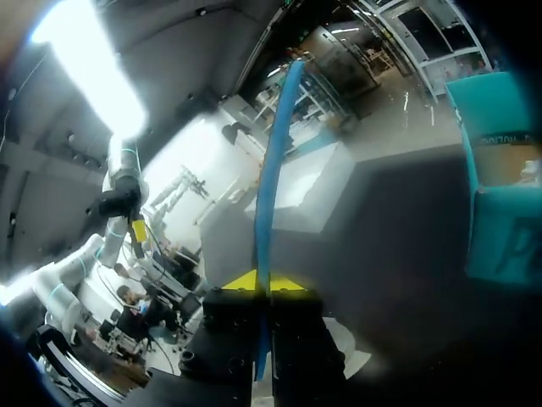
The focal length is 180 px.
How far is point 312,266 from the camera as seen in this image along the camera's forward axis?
1.228 feet

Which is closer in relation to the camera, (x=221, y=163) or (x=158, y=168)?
(x=158, y=168)

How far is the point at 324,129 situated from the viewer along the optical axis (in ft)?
7.757

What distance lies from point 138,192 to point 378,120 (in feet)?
10.570

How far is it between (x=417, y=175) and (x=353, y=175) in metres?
0.223

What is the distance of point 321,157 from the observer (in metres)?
0.532

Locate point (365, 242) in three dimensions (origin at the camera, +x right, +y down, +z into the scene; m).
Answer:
(0.195, 0.073, 0.307)

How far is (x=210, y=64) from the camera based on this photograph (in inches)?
128.20

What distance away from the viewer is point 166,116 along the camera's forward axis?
3878mm

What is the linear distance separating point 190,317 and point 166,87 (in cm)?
444.6

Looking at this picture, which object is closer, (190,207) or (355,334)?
(355,334)

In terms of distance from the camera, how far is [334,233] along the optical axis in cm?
39.9

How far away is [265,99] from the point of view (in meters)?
3.643

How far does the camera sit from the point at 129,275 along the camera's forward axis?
1.951 meters

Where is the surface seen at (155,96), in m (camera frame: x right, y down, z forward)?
(-2.537, -2.512, 2.966)

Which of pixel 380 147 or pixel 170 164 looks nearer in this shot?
pixel 380 147

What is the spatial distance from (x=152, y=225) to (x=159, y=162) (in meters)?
3.273

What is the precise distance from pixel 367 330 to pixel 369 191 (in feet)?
1.066

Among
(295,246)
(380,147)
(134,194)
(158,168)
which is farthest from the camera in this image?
(158,168)

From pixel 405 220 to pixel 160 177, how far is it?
15.292 ft

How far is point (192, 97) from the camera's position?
4.107 meters

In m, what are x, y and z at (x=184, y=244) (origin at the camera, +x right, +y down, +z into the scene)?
(-2.032, 0.972, 4.074)

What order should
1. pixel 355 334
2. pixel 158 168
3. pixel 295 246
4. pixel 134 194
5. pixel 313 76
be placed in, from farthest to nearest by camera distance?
pixel 158 168, pixel 313 76, pixel 295 246, pixel 134 194, pixel 355 334
